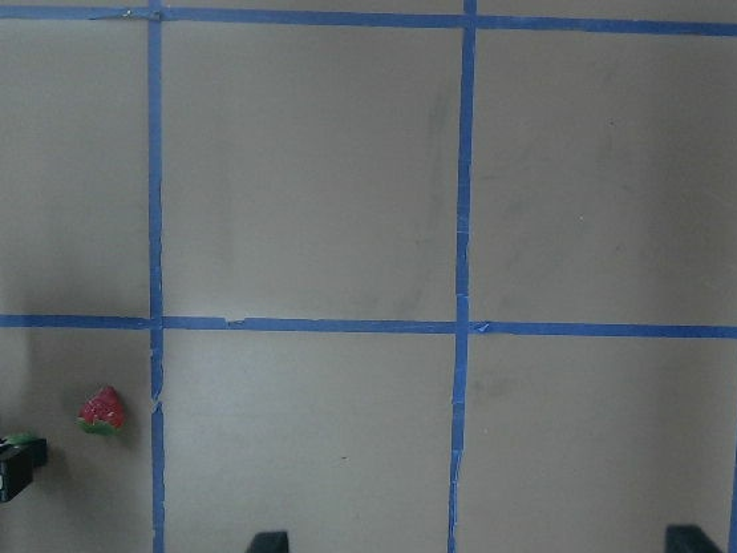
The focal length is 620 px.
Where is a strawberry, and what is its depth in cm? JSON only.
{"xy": [101, 415], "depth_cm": 47.1}
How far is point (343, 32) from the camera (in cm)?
47.6
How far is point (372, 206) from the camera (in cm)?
48.8
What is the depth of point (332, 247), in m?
0.490
